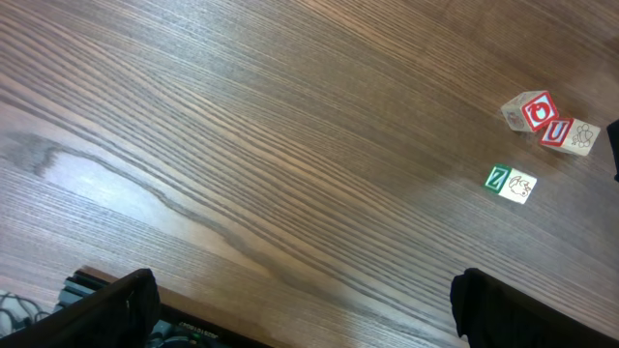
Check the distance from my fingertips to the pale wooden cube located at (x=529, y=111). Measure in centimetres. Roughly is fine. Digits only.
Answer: 31
